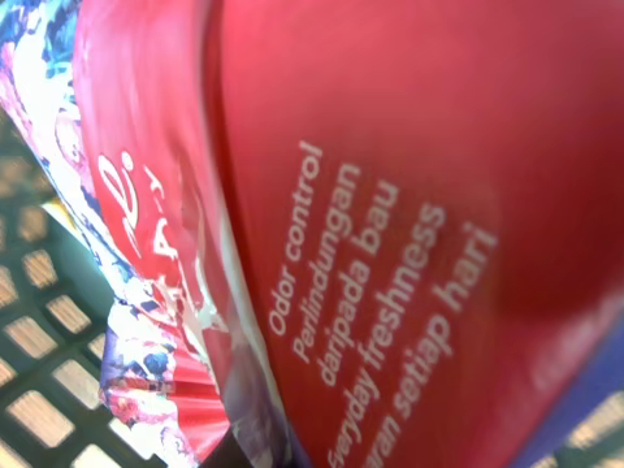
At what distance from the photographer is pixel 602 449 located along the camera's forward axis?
5.89 inches

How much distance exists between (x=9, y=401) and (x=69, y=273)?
0.071m

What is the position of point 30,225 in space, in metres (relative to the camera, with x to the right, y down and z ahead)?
(-0.141, -0.004, 0.214)

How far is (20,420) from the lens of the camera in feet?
0.590

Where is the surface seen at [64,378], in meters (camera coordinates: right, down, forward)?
(-0.118, 0.069, 0.203)

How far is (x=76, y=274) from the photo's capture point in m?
0.234

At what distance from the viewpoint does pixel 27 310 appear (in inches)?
8.30

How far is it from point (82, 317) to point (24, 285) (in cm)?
3.3

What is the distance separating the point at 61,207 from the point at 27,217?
0.016 m

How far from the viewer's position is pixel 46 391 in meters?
0.194

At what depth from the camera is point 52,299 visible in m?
0.223

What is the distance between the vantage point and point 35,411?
0.610 feet

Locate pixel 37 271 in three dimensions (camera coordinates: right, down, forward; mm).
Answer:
(-142, 19, 220)

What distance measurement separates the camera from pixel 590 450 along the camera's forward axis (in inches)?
5.98

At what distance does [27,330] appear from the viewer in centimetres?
20.6
